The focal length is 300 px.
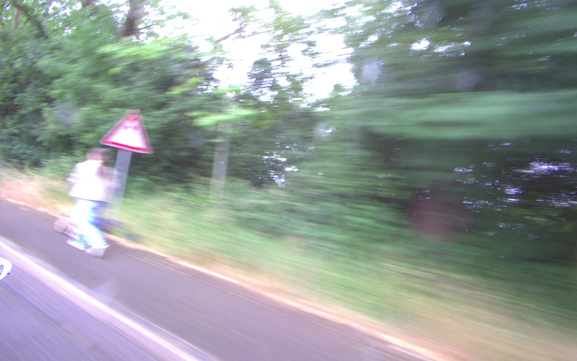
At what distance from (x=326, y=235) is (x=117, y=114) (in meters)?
6.70

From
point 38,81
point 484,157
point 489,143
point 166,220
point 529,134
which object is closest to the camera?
point 489,143

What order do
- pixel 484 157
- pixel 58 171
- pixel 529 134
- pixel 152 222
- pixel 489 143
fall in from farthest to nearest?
pixel 58 171, pixel 152 222, pixel 484 157, pixel 529 134, pixel 489 143

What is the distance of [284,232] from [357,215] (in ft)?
5.17

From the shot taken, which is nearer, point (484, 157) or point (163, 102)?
point (484, 157)

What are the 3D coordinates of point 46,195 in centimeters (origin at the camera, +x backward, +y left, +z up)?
(-763, 627, -17)

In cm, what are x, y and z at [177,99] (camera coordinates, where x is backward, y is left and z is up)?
(-785, 298, 228)

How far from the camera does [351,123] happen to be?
4.92 m

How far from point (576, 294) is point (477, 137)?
2953mm

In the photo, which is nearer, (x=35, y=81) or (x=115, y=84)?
(x=115, y=84)

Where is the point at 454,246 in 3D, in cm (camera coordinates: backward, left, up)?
(-457, -254, -86)

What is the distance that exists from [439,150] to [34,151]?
15.2 m

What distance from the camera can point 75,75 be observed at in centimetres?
842

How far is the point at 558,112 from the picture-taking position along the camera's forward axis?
2.49 m

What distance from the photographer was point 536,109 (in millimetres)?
2381

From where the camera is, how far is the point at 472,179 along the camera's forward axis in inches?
161

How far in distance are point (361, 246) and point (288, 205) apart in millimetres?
1869

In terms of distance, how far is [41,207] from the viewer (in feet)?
24.8

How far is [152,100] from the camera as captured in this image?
807 cm

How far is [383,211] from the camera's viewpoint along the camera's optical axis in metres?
5.10

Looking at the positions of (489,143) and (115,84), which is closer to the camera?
(489,143)

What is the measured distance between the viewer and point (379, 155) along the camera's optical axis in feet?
17.9

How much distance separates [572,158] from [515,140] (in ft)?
1.37
